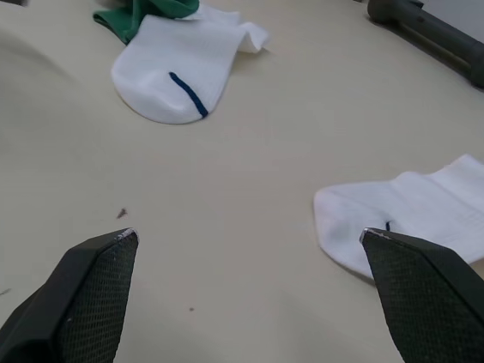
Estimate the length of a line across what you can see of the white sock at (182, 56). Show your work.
True span ≈ 8.4 cm
Edges: (141, 24), (223, 89)
Span in pixels = √((223 - 141)² + (89 - 24)²) = 105 px
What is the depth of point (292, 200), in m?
0.201
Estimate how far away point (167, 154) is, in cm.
20.0
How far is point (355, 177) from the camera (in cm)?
23.2
